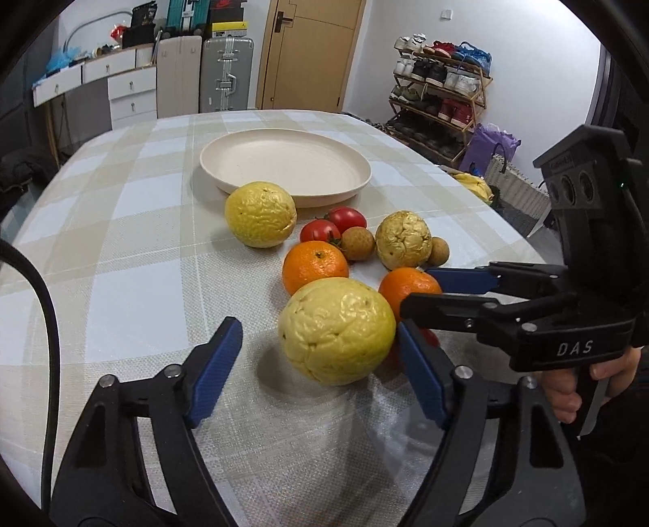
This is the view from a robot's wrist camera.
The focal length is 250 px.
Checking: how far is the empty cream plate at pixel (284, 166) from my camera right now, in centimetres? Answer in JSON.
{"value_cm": 31.2}

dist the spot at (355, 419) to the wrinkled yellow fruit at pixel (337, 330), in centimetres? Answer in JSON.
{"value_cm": 6.7}

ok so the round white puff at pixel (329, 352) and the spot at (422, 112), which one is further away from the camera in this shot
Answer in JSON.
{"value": null}

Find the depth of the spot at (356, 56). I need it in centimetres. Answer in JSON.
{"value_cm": 250.9}

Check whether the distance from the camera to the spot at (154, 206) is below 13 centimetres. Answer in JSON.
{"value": false}

